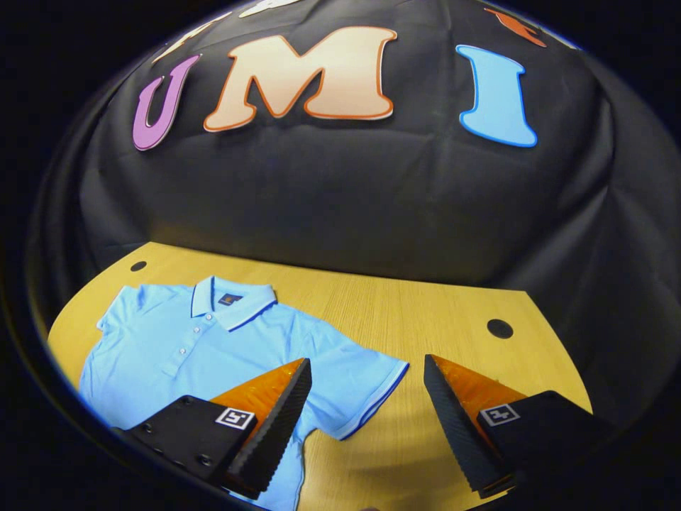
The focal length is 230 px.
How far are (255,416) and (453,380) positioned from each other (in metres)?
0.100

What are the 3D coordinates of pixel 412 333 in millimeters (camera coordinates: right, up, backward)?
(101, -128, -296)

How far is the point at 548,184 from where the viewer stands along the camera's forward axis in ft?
1.022

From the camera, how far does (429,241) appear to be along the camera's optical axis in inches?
16.28

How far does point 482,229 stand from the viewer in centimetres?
38.4

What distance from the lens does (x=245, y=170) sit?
39.5 cm

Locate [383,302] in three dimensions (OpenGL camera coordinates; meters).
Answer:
(0.070, -0.089, -0.364)

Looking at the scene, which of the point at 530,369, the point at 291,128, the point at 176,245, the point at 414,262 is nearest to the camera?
the point at 530,369

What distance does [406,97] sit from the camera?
0.973 ft

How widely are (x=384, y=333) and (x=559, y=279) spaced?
21.03 inches

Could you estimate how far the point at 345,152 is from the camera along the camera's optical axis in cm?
36.1

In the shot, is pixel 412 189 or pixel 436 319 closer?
pixel 436 319

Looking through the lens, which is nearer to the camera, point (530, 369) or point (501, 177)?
point (530, 369)

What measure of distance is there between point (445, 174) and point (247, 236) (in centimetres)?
42.3

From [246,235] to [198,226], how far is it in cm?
14.9

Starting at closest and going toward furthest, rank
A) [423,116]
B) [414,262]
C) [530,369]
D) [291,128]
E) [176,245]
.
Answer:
[530,369] < [423,116] < [291,128] < [414,262] < [176,245]

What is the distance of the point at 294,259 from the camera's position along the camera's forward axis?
0.477 metres

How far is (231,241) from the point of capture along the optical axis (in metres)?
0.482

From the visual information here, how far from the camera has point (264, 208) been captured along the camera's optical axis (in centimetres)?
43.0

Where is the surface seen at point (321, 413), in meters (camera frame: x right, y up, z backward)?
(-0.028, -0.192, -0.189)

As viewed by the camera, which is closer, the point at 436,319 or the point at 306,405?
the point at 306,405

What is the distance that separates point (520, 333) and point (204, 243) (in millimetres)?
702

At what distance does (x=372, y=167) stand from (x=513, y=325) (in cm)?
39.8
